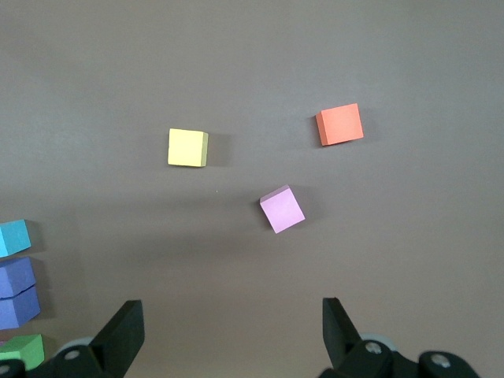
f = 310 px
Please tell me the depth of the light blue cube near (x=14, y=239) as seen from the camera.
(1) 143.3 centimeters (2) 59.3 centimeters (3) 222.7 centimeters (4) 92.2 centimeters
2
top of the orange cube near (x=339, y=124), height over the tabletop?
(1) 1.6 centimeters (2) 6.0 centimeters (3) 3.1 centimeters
2
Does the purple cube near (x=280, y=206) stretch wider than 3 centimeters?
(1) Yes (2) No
1
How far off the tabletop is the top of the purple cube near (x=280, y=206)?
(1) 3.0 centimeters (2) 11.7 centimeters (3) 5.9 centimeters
3
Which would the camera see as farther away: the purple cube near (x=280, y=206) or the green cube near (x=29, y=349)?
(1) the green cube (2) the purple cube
1
